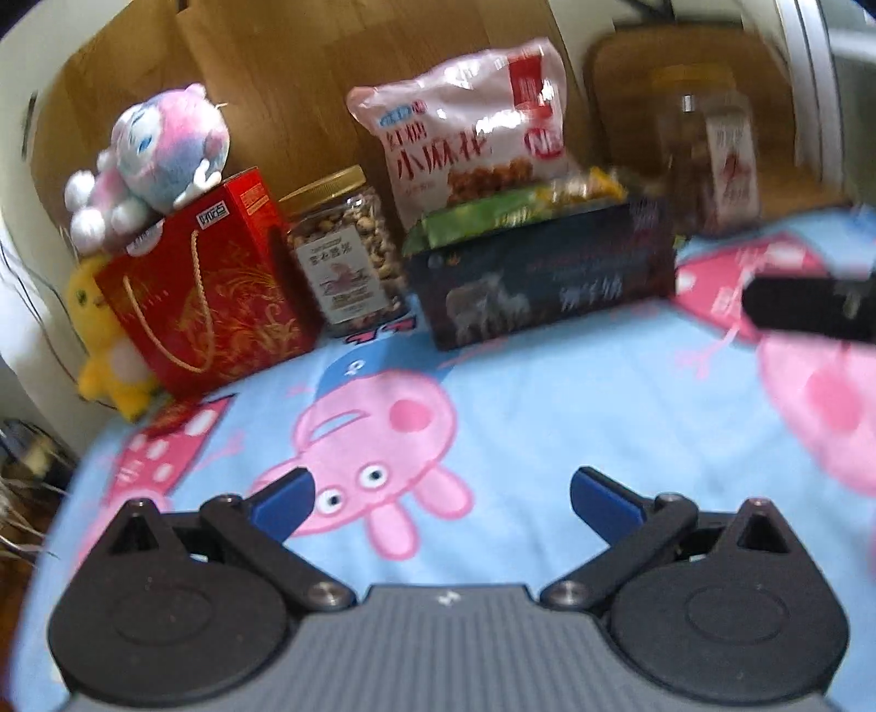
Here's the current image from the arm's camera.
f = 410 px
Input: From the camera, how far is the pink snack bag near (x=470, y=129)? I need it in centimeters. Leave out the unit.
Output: 34.7
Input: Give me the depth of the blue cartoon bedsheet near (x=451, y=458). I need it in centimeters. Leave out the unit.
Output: 23.1
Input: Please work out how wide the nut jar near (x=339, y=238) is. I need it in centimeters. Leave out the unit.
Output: 9.1
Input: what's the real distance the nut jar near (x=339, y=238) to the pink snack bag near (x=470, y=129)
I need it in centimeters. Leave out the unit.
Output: 16.7
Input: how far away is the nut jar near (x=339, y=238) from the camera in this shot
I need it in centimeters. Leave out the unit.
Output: 34.7
